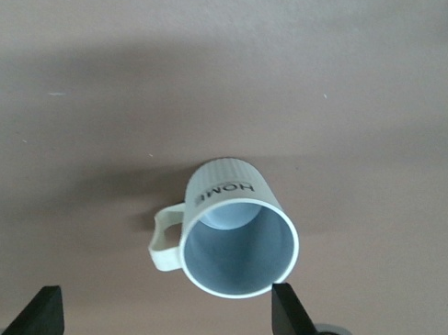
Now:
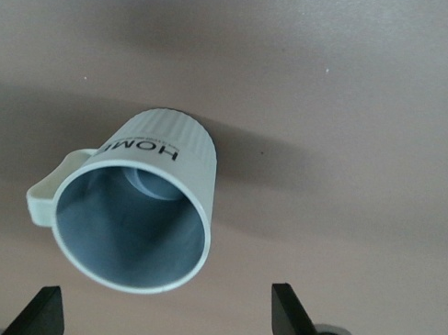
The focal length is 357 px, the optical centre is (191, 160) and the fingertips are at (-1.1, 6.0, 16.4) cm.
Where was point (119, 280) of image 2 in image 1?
[238, 291]
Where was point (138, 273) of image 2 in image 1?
[248, 282]
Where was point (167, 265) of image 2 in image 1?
[267, 269]
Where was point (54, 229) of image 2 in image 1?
[185, 269]
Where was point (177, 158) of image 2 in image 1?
[253, 189]
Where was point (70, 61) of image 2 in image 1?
[136, 147]
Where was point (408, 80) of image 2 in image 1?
[384, 85]
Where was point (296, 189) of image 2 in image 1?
[334, 188]
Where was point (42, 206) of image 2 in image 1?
[166, 255]
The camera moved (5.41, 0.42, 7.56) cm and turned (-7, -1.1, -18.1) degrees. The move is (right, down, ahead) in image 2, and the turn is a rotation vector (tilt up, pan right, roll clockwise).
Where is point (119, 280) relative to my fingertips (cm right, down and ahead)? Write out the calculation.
In image 1: (238, 291)
Lens distortion: small
With the camera's turn undone = (238, 291) rotated by (7, 1.1, 18.1) degrees = (208, 253)
Disparity in x = 208 - 119 = 89 px
Pixels from centre = 208 - 191 = 17 px
Depth = (focal length * move right - pixels from centre * move ahead) / disparity = (357 * 5.41 - 17 * 7.56) / 89 = (1931.37 - 128.52) / 89 = 1802.85 / 89 = 20.3 cm
Right of the camera = (x - centre x) * depth / focal length = (119 - 191) * 20.3 / 357 = -4.1 cm
Down from the camera = (y - centre y) * depth / focal length = (280 - 160) * 20.3 / 357 = 6.8 cm
From the fingertips = (right, down, depth) - fingertips = (-4.1, 6.8, 20.3) - (-1.1, 6.0, 16.4) = (-3.0, 0.8, 3.9) cm
Between the fingers? no
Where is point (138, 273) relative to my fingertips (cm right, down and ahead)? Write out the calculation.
In image 1: (248, 282)
Lens distortion: small
With the camera's turn undone = (248, 282) rotated by (7, 1.1, 18.1) degrees = (220, 248)
Disparity in x = 220 - 138 = 82 px
Pixels from centre = 220 - 191 = 29 px
Depth = (focal length * move right - pixels from centre * move ahead) / disparity = (357 * 5.41 - 29 * 7.56) / 82 = (1931.37 - 219.24) / 82 = 1712.13 / 82 = 20.9 cm
Right of the camera = (x - centre x) * depth / focal length = (138 - 191) * 20.9 / 357 = -3.1 cm
Down from the camera = (y - centre y) * depth / focal length = (273 - 160) * 20.9 / 357 = 6.6 cm
From the fingertips = (right, down, depth) - fingertips = (-3.1, 6.6, 20.9) - (-1.1, 6.0, 16.4) = (-2.0, 0.6, 4.5) cm
Between the fingers? no
